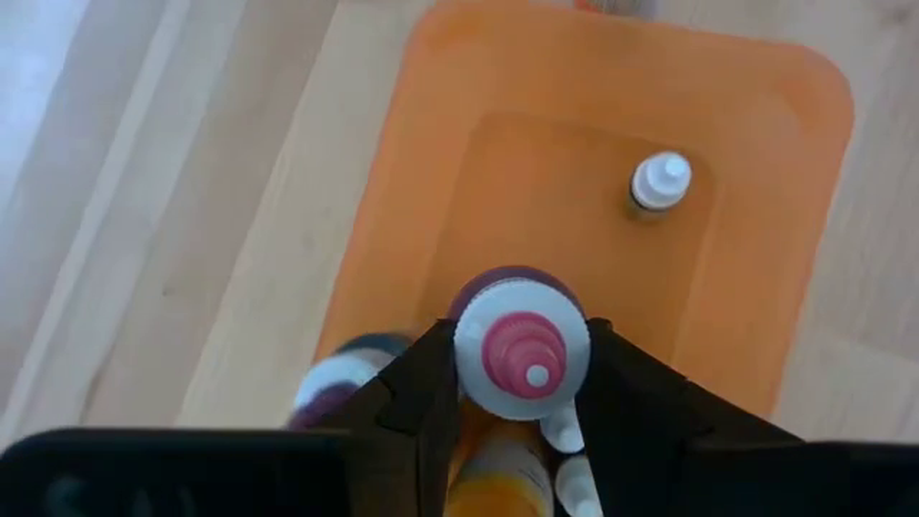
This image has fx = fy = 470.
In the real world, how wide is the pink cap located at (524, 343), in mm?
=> 16 millimeters.
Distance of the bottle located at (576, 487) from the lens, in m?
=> 0.171 meters.
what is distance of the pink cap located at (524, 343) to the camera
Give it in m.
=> 0.087 meters.
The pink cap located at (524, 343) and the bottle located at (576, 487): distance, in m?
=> 0.112 meters.
